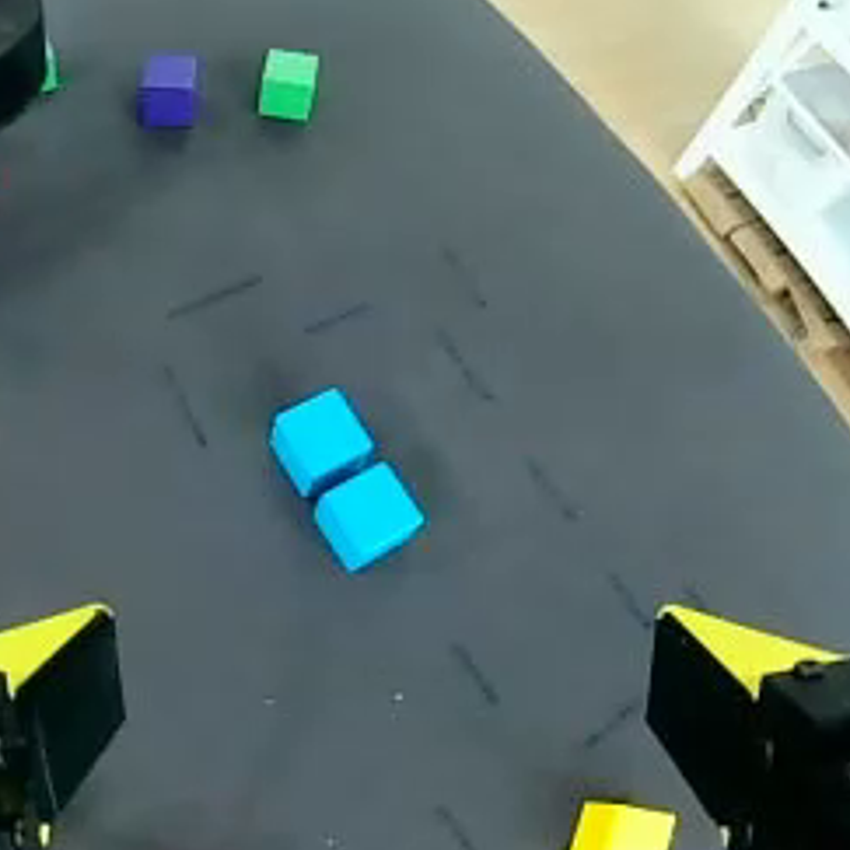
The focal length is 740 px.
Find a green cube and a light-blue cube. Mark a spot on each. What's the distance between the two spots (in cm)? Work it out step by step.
Green cube: at (292, 71), depth ≈ 40.4 cm
Light-blue cube: at (369, 515), depth ≈ 28.7 cm
Offset in the image plane ≈ 23.5 cm
Depth offset = 40.4 − 28.7 = 11.7 cm
Straight-line distance = √(offset in the image plane² + depth offset²) = √(23.5² + 11.7²) = 26.3 cm
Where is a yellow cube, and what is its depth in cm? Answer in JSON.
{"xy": [624, 841], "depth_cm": 24.0}
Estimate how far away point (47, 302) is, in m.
0.326
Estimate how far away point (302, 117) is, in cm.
42.1
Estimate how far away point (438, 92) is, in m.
0.470
